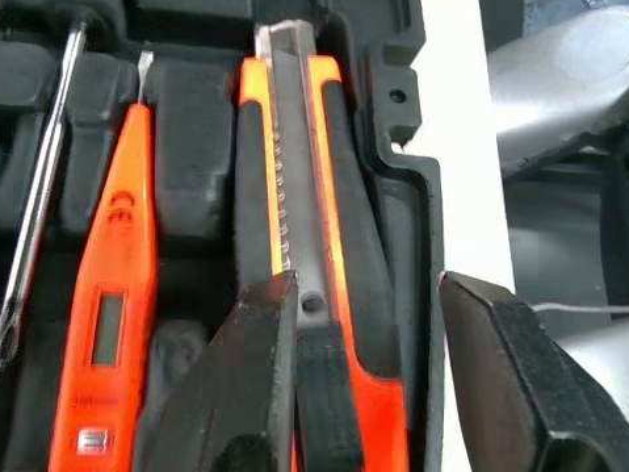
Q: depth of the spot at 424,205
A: approximately 5.4 in
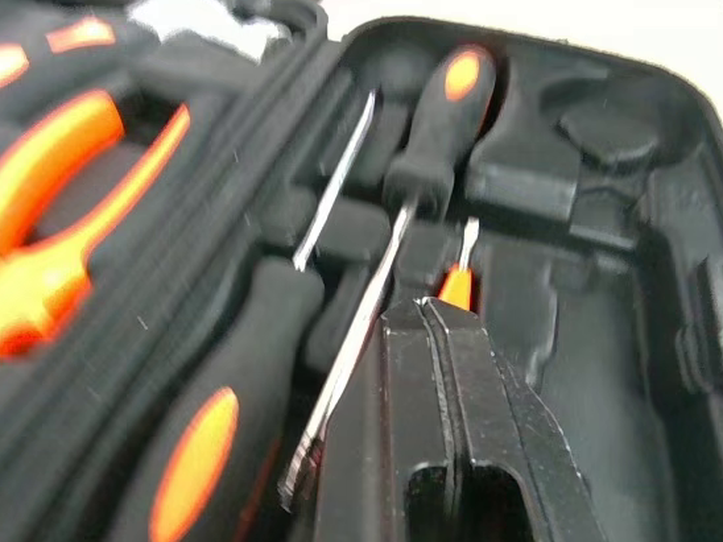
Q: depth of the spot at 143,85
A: approximately 6.9 in
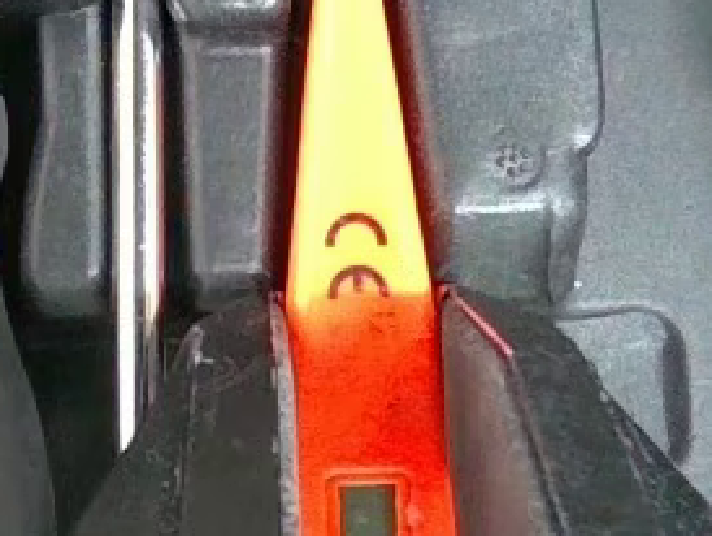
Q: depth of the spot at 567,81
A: approximately 4.2 in
